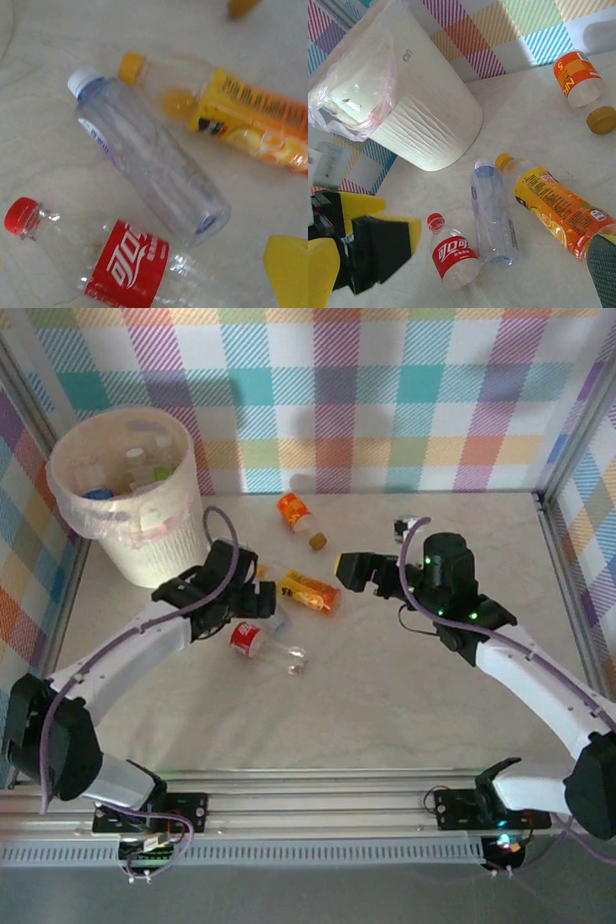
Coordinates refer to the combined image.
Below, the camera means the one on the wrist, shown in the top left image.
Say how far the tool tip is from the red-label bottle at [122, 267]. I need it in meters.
The red-label bottle at [122, 267] is 0.101m away.
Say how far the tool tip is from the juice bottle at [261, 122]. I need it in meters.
The juice bottle at [261, 122] is 0.174m away.
